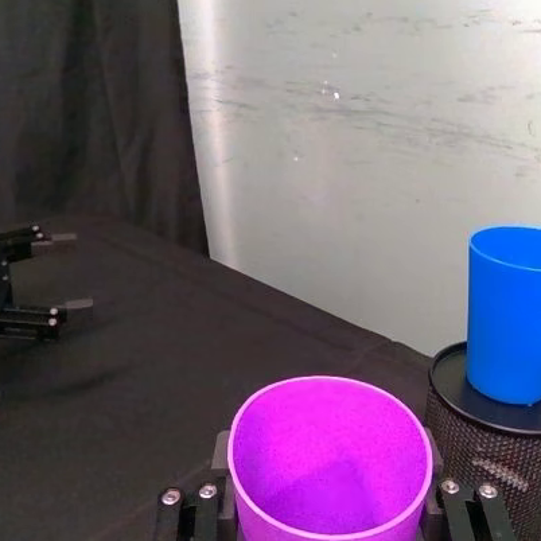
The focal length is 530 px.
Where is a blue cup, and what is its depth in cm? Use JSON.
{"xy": [533, 275], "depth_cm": 24.0}
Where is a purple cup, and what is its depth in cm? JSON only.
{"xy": [330, 456], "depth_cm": 16.5}
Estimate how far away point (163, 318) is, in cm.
55.0
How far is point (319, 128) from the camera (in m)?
0.858
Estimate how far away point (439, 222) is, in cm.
76.0
